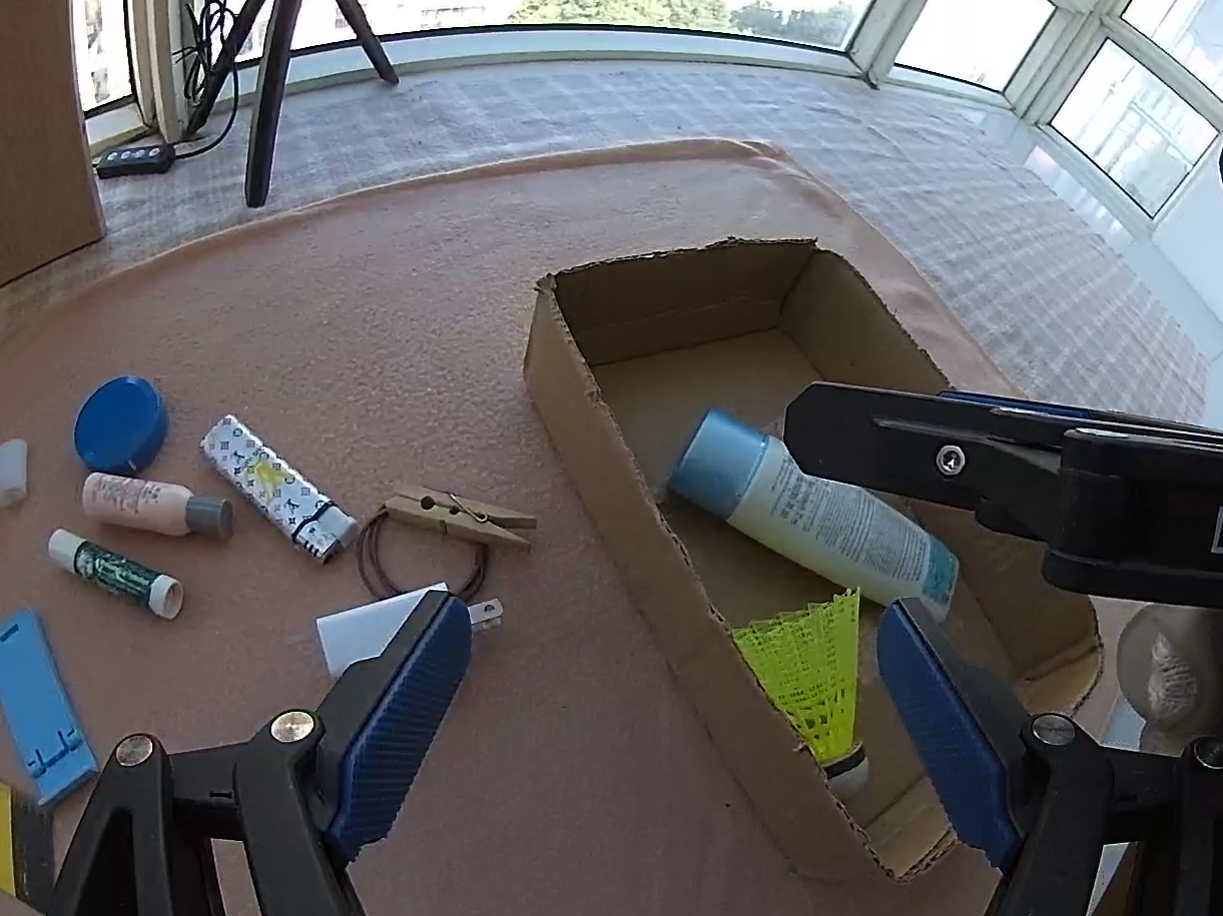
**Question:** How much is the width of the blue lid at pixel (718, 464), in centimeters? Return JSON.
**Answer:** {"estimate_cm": 3}

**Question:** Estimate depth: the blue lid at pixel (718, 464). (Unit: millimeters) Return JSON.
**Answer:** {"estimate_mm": 252}

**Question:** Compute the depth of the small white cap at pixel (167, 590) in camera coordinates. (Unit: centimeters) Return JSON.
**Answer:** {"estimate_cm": 16}

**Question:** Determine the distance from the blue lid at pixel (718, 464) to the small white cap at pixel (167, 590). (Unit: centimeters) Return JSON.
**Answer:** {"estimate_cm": 23}

